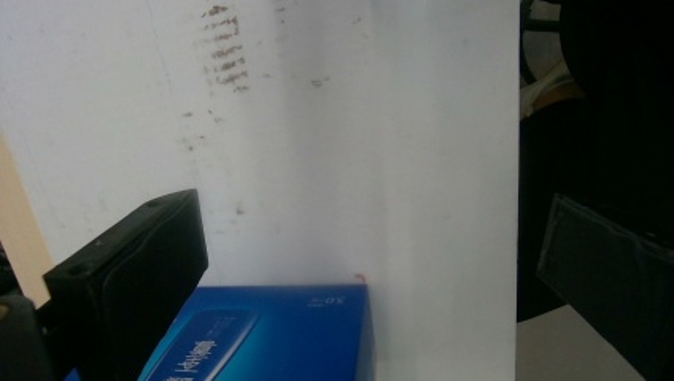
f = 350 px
Q1. how far is the spot at pixel (212, 259) from the spot at pixel (296, 189) in real life
Roughly is fine.
A1. Approximately 0.12 meters.

Q2. Could you tell me how far apart the spot at pixel (581, 357) and the spot at pixel (113, 338) really are? Roughly is fine.
A2. Around 1.44 meters.

Q3. Say which is nearer to the lens: the spot at pixel (113, 338) or the spot at pixel (212, 259).
A3. The spot at pixel (113, 338).

Q4. Let me check the distance from the spot at pixel (493, 97) to the spot at pixel (530, 338). Roughly is fine.
A4. 1.13 meters or so.

Q5. does the camera sit more than 0.1 meters from the spot at pixel (493, 97)
A5. Yes.

